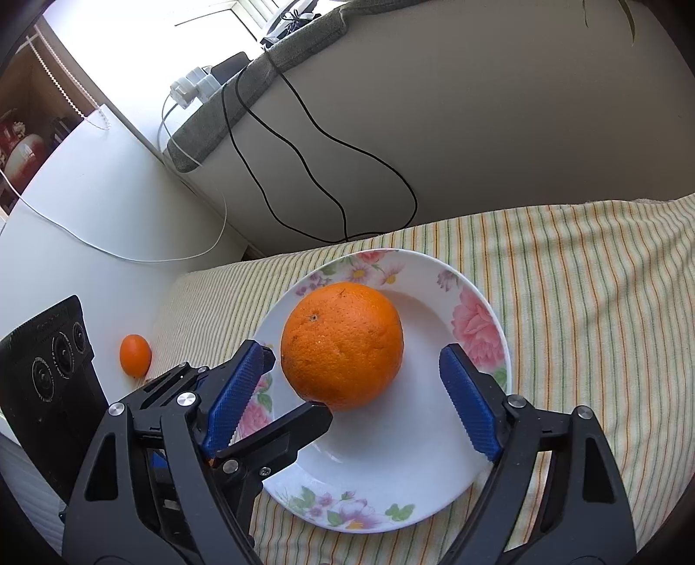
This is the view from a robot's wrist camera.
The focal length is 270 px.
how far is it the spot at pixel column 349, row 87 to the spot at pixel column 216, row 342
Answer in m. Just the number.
0.327

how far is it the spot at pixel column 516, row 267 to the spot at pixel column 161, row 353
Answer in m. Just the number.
0.471

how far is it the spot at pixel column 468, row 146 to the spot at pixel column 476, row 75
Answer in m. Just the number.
0.098

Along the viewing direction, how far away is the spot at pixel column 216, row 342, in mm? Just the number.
266

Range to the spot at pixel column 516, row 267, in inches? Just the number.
6.0

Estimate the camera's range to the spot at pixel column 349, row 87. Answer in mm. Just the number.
253

